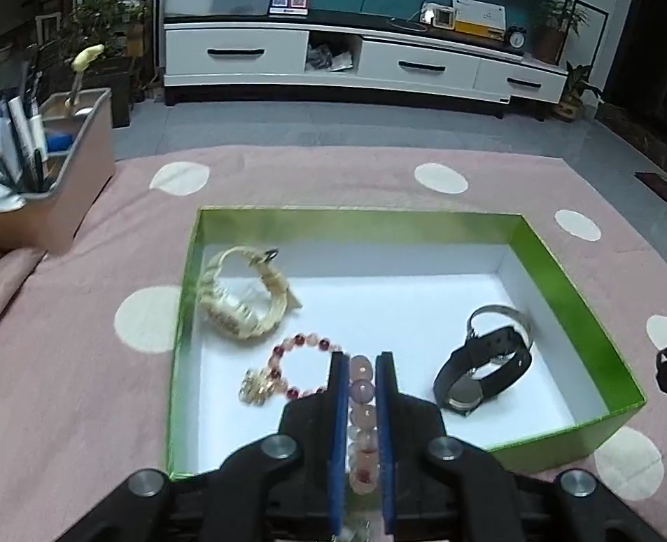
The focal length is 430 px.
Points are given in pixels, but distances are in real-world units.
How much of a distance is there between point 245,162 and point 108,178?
16.7cm

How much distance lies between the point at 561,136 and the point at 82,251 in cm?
235.3

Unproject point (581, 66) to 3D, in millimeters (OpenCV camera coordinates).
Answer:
(1537, -1272, 2133)

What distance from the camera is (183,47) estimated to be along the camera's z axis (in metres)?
1.49

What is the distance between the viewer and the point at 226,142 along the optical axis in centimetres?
146.8

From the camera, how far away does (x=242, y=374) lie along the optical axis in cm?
28.7

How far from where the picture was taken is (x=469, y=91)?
1.90 metres

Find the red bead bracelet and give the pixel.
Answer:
(304, 363)

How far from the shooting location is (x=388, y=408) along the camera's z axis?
0.09 meters

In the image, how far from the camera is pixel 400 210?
0.33 meters

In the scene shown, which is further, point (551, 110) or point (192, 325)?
point (551, 110)

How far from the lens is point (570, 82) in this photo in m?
2.13

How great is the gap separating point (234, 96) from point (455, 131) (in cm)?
99.9

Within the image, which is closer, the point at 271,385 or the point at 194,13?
the point at 271,385

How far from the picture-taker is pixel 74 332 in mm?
290

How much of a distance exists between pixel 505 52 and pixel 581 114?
106.2cm

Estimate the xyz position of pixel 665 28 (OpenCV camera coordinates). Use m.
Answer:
(2.270, -1.659, 1.932)

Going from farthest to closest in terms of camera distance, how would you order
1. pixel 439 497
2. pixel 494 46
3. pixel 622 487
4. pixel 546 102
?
pixel 546 102 > pixel 494 46 > pixel 622 487 > pixel 439 497

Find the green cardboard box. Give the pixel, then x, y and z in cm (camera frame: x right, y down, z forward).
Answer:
(560,296), at (17.6, 2.1, 30.3)
